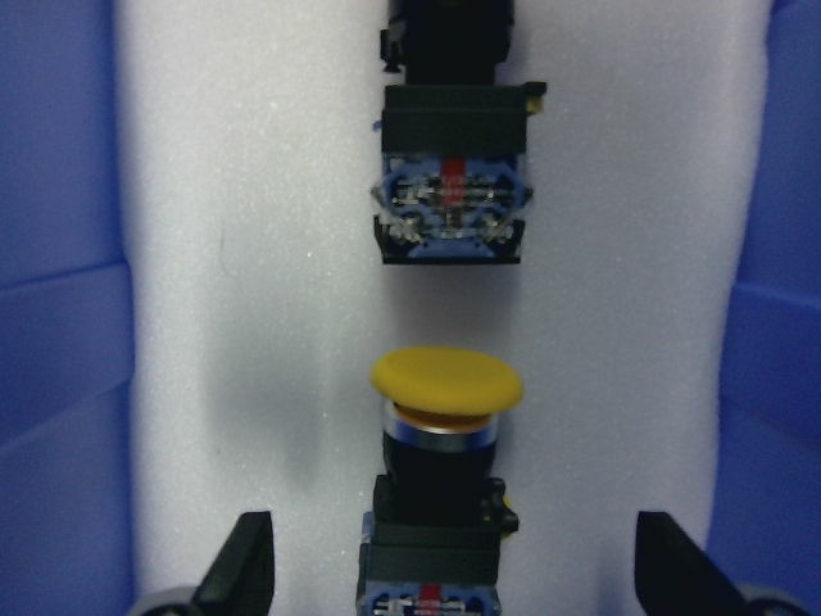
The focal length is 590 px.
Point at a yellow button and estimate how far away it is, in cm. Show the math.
Pixel: (431, 379)
Edges: (371, 372), (523, 389)
Size in the image = √((523 - 371)² + (389 - 372)²) = 153 px
True size ≈ 3.9 cm
Depth = focal length · true size / size in the image = 590 · 3.9 / 153 = 15.0 cm
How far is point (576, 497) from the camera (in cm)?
17.9
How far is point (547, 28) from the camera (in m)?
0.156
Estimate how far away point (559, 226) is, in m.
0.165
